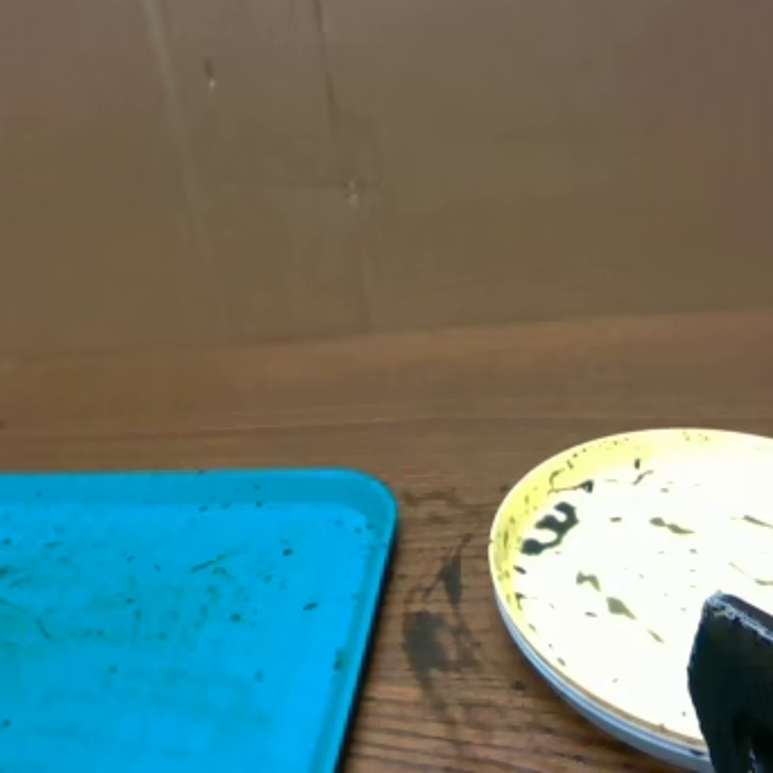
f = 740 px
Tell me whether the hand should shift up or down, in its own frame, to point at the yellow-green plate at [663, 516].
Down.
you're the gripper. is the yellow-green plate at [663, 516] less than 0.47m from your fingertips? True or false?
True.
